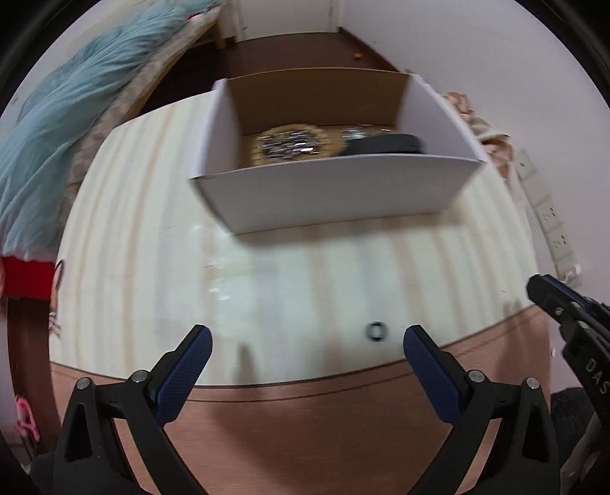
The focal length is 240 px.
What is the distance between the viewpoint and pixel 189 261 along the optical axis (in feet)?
0.55

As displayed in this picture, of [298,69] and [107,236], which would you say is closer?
[298,69]

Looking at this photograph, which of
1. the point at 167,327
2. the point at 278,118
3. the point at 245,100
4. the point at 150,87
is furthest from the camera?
the point at 150,87

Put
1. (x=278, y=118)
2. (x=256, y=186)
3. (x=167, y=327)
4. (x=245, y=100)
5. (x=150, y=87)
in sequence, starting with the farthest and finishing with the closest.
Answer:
(x=150, y=87) → (x=278, y=118) → (x=245, y=100) → (x=167, y=327) → (x=256, y=186)

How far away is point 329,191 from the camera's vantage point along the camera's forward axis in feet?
0.44

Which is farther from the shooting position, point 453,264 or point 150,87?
point 150,87

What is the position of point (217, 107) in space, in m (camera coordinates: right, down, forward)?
(-0.066, -0.112, 0.138)

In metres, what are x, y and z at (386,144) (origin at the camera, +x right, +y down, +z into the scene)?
(0.053, -0.076, 0.136)

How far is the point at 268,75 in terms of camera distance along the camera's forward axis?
5.95 inches

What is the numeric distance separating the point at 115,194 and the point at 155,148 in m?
0.07

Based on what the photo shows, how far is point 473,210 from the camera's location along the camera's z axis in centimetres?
18.1

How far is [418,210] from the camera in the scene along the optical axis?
0.17 meters

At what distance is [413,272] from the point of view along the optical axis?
0.16 m

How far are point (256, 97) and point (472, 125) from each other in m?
0.80

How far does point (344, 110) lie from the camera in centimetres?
19.5

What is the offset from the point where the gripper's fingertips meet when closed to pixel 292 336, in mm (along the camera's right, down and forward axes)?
(-9, 16, 17)

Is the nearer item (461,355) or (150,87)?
(461,355)

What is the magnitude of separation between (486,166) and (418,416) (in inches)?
10.80

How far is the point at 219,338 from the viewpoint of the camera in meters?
0.15

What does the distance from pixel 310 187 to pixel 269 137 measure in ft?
0.36

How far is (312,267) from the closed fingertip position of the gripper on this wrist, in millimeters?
44

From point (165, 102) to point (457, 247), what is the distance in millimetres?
1566

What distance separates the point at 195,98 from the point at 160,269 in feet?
0.85

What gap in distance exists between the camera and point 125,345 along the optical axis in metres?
0.14

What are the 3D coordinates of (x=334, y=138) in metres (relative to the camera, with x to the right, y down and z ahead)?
(0.028, -0.117, 0.206)

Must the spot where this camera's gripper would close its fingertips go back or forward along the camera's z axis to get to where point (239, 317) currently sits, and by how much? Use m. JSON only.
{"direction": "forward", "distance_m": 0.022}

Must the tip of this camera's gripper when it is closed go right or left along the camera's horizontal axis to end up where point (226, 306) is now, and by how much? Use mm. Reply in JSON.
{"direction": "left", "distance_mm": 56}
